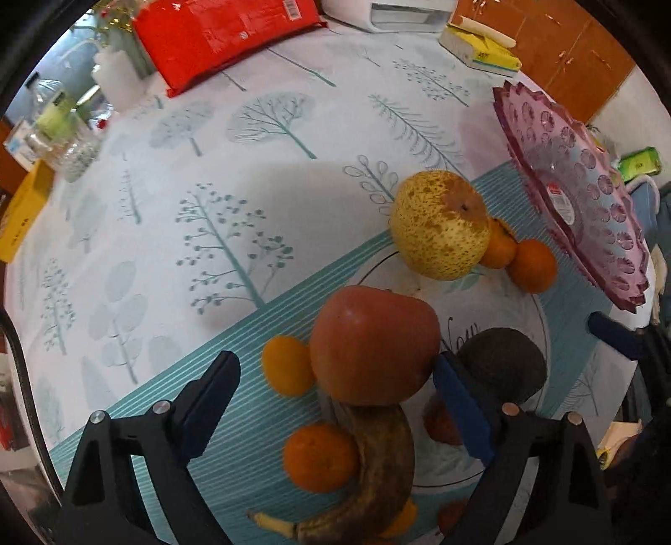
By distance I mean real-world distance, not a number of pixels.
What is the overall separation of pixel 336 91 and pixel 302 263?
211mm

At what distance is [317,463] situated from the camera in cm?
11.6

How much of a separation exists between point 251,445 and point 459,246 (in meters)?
0.183

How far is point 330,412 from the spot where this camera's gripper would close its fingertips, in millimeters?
55

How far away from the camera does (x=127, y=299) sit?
0.548ft

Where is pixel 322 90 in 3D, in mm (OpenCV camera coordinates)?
(-12, -220, 231)

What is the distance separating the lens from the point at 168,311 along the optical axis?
167mm

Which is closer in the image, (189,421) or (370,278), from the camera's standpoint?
(189,421)

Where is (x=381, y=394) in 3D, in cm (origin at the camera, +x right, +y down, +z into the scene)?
(2.3, 5.3, 11.5)

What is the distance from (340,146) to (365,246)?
100mm

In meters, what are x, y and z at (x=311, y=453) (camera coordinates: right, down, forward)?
(-0.012, 0.092, 0.119)

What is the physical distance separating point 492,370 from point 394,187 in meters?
0.156

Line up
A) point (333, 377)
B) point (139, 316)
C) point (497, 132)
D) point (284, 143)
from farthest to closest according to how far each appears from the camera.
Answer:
point (497, 132), point (284, 143), point (139, 316), point (333, 377)

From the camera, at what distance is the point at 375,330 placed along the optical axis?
11.0 centimetres

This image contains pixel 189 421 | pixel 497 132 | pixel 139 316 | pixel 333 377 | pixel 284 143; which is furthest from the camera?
pixel 497 132

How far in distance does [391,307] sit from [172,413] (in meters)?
0.100

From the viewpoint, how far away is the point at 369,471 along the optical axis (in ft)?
0.370

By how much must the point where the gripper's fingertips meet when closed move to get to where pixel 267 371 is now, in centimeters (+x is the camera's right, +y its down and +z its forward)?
(-3.8, 1.6, 0.9)

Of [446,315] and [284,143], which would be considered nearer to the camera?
[446,315]

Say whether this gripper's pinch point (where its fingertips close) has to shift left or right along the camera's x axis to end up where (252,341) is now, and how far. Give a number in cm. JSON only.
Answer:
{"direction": "left", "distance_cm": 5.5}

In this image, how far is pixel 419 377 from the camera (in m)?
0.115

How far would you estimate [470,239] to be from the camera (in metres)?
0.128

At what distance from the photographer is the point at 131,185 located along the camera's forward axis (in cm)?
19.6

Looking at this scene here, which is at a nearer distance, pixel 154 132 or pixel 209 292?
pixel 209 292

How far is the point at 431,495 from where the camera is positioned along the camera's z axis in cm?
13.8

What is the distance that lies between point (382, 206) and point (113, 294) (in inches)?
9.64

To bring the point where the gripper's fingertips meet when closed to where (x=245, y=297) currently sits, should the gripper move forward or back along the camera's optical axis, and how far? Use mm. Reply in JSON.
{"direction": "forward", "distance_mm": 42}
